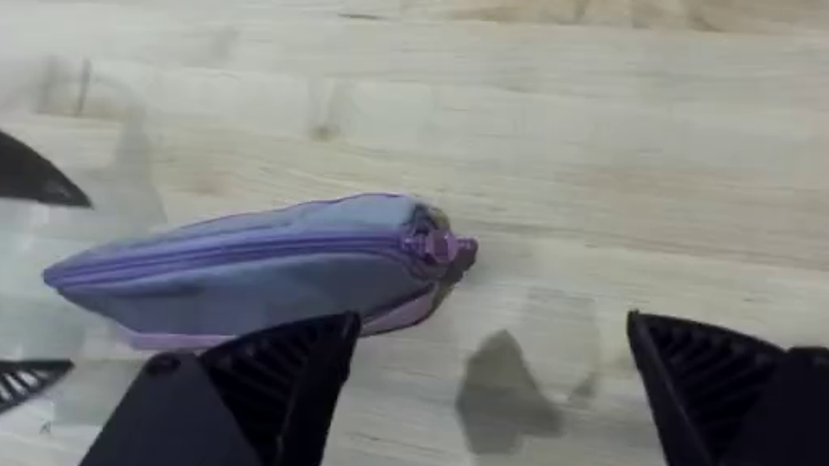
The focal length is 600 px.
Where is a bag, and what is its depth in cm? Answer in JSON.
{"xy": [222, 279], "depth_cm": 31.9}
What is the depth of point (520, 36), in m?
0.383
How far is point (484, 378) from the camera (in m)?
0.358
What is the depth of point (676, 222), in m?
0.348
